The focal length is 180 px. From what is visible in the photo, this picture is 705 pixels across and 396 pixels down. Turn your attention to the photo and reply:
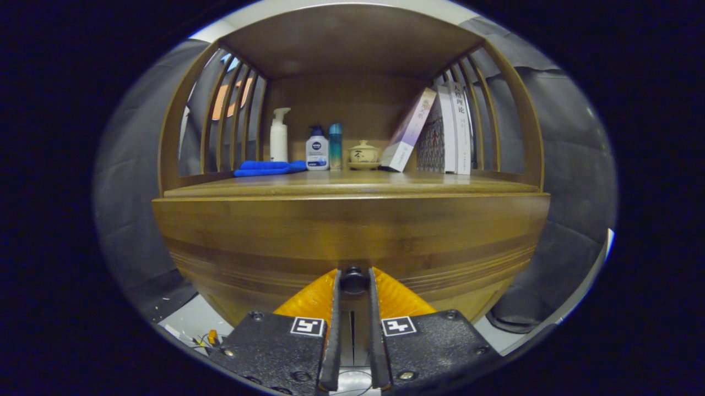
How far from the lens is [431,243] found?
0.506 feet

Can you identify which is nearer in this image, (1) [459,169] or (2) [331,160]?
(1) [459,169]

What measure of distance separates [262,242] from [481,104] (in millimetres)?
468

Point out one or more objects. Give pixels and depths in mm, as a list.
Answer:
- white pump bottle [279, 135]: 379 mm
- small lidded ceramic cup [363, 154]: 399 mm
- small dark knob [353, 279]: 134 mm
- white-and-blue bottle [318, 153]: 435 mm
- folded blue cloth [269, 167]: 337 mm

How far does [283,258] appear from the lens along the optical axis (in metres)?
0.151

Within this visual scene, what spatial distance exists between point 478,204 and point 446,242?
2.18 inches

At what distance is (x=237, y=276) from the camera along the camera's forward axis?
15.2 cm

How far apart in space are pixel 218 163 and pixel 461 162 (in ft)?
1.663

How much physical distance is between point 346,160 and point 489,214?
1.278ft

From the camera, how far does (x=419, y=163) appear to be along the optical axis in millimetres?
461

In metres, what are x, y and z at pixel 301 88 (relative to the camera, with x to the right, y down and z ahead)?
(-0.172, -0.392, 0.411)

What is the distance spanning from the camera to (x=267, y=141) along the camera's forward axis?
1.474ft

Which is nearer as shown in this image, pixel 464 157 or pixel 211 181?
pixel 211 181

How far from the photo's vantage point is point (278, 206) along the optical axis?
0.141 meters

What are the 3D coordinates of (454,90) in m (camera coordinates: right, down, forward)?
(0.226, -0.296, 0.285)

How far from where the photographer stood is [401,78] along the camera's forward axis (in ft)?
1.357

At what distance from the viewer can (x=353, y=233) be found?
149 mm

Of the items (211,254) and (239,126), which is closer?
(211,254)
